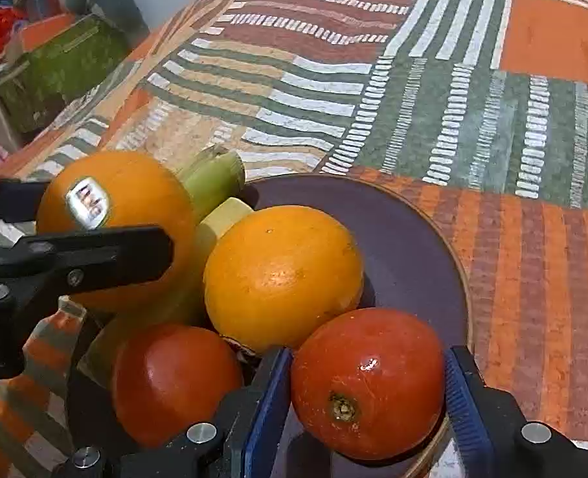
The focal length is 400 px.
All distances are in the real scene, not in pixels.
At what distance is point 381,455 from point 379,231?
0.335ft

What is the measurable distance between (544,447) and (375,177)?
22.1cm

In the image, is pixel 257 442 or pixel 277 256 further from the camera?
pixel 277 256

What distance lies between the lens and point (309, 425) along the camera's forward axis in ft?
0.35

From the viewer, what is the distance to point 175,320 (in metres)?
0.15

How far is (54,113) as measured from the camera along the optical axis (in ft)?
3.17

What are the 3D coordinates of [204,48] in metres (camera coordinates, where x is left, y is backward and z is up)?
(0.095, -0.361, 0.188)

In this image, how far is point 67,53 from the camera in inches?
45.48

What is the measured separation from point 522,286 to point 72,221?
0.18 metres

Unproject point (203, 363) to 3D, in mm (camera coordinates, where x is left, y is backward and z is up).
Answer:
(31, -127, -40)

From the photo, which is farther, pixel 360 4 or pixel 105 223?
pixel 360 4

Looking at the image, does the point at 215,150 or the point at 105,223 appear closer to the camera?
the point at 105,223

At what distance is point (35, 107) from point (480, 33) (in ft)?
4.91

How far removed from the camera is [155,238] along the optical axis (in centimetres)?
12.1

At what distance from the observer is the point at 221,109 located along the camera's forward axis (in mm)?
321

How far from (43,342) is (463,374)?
0.22 m

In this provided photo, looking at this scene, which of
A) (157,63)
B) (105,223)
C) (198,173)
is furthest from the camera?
(157,63)

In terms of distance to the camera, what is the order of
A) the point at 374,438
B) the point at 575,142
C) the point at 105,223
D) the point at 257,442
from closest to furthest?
the point at 257,442
the point at 374,438
the point at 105,223
the point at 575,142

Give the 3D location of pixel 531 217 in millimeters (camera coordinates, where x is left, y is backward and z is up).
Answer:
(-121, -180, 12)

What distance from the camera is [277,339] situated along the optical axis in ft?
0.43

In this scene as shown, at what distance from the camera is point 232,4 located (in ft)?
1.31

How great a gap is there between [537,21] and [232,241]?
0.37 meters

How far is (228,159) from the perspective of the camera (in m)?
0.21
